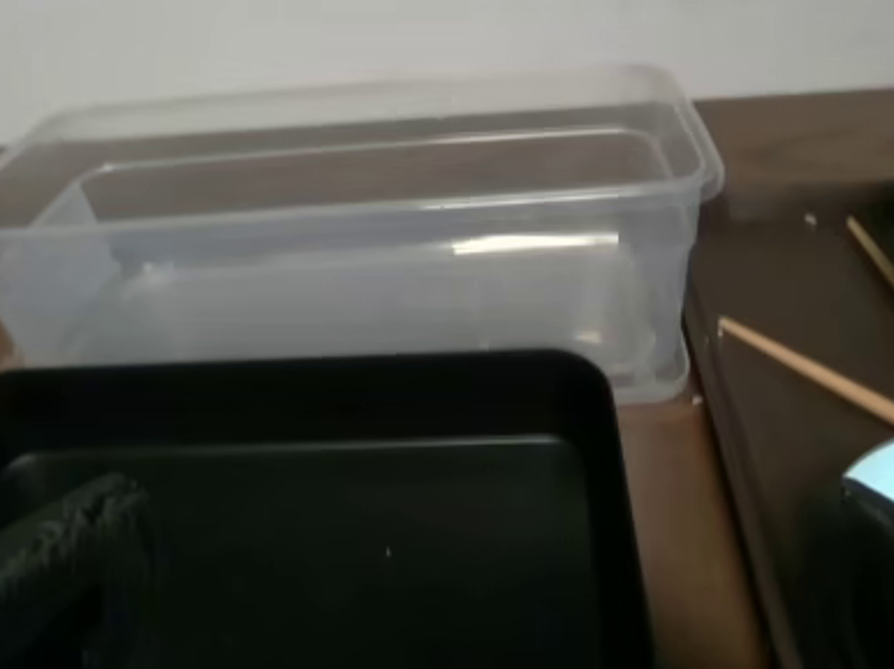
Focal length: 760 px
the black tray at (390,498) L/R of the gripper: left
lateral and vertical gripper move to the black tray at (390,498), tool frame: left 3.2 cm, then down 14.1 cm
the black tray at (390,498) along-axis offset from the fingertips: 14.8 cm
